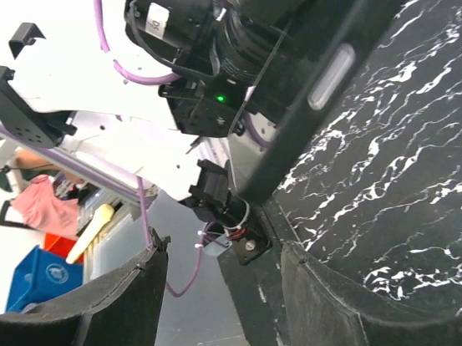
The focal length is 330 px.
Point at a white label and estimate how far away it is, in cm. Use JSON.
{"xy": [158, 14], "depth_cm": 21.8}
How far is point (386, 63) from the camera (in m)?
0.556
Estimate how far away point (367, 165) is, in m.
0.497
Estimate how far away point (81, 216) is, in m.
1.074
